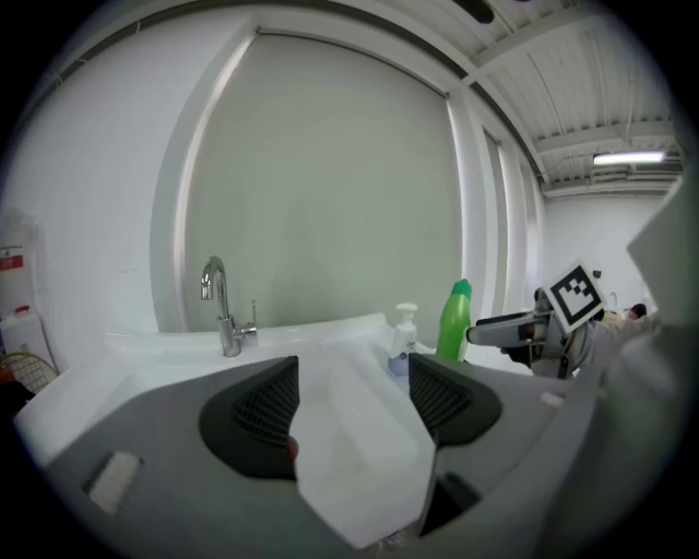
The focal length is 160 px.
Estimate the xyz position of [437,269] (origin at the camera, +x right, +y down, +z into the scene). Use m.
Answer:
(0.512, -0.047, 0.929)

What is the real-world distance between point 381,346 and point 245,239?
60.1 cm

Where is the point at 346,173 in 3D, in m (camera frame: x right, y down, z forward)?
(-0.025, -0.461, 0.658)

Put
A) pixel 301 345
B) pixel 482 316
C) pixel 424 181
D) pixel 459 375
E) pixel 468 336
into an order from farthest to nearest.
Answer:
pixel 482 316 → pixel 424 181 → pixel 301 345 → pixel 468 336 → pixel 459 375

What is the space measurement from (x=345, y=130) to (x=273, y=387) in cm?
94.2

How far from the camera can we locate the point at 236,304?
0.533 meters

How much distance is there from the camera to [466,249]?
1.026 metres

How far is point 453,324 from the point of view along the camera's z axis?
0.682ft

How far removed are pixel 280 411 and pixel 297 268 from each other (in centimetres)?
59.1

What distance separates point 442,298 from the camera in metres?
0.975

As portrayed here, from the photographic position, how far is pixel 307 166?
1.939 feet

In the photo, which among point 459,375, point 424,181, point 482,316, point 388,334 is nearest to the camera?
point 459,375

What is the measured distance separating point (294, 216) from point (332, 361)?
526mm

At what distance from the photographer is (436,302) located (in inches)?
37.49

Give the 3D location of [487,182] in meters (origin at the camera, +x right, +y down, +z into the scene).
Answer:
(0.954, -0.666, 0.872)

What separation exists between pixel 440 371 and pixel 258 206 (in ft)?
2.251

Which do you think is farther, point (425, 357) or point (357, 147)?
point (357, 147)

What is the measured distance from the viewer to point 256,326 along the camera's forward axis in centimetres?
39.1

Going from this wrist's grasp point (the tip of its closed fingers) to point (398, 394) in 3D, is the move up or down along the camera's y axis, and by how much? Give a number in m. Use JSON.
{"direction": "down", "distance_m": 0.199}

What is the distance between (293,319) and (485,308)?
1.220m

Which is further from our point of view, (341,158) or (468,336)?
(341,158)

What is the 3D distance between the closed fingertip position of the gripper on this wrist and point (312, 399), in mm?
291

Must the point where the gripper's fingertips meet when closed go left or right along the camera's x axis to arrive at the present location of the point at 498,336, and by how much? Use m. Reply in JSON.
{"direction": "right", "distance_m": 0.173}

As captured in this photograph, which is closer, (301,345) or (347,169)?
(301,345)

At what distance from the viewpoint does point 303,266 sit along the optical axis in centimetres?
62.6

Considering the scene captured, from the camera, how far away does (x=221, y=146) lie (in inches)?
17.40

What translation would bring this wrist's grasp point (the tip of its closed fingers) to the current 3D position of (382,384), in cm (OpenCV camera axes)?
(6.1, 19.3, 22.3)
